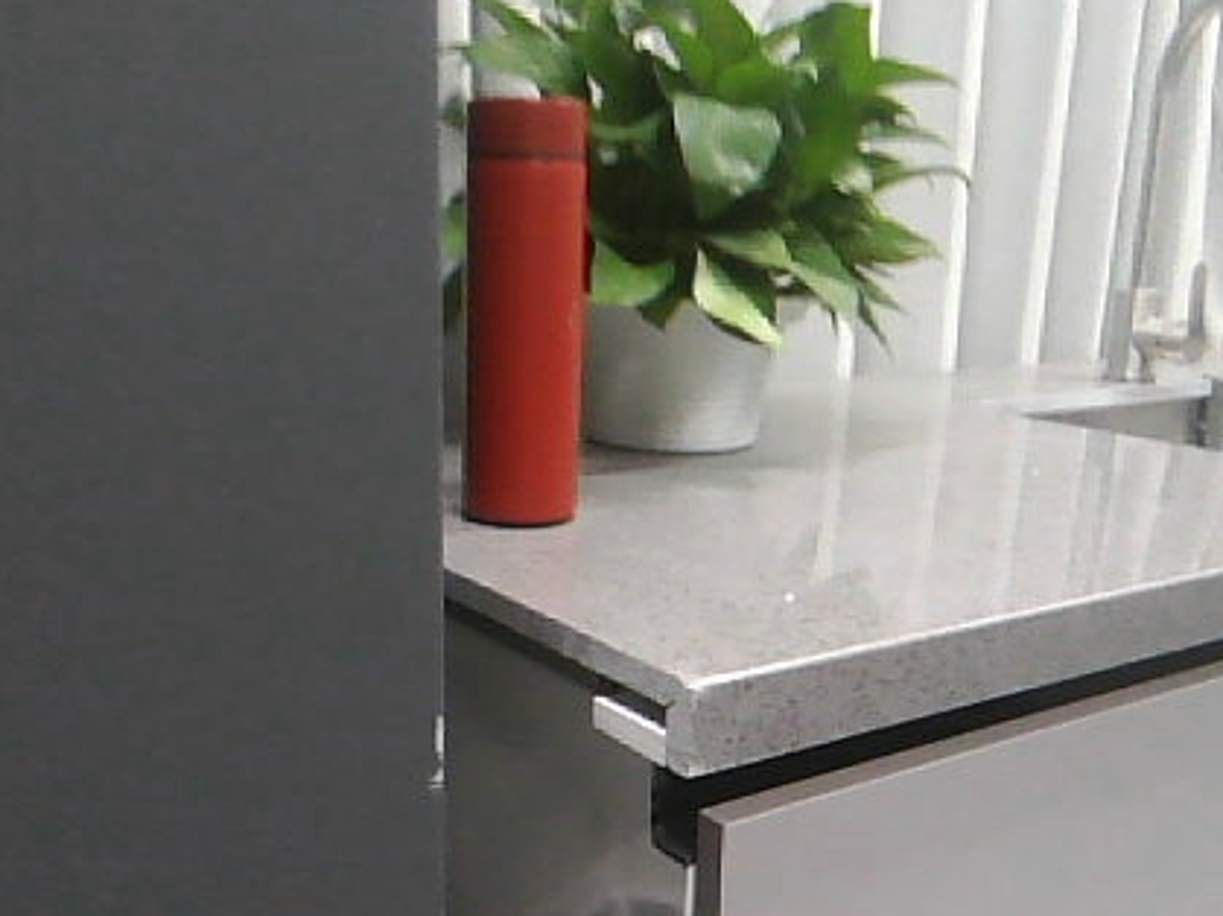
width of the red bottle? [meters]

0.064 metres

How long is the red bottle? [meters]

0.234 metres

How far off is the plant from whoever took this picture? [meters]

0.932 metres

